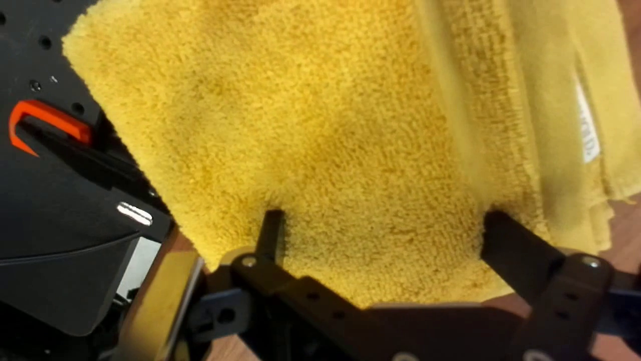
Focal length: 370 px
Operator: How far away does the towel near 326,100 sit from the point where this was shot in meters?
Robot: 0.140 m.
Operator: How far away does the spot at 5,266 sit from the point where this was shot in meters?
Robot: 0.272 m.
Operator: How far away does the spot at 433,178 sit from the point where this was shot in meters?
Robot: 0.145 m.
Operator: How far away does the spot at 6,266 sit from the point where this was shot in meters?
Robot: 0.272 m.
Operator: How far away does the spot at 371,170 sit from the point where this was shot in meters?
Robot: 0.146 m.
